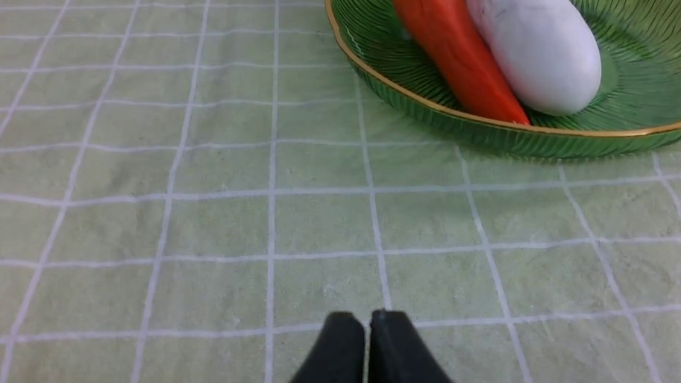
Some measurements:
1. I need to know: is the surface at [24, 243] nearer the camera than the surface at [656, 40] is? True or false?
True.
2. I need to know: is the surface at [614, 0] nearer the camera than the surface at [82, 184] is? True or false?
False.
3. I need to know: is the surface at [344, 131] nearer the camera than the surface at [190, 295] is? True or false?
False.
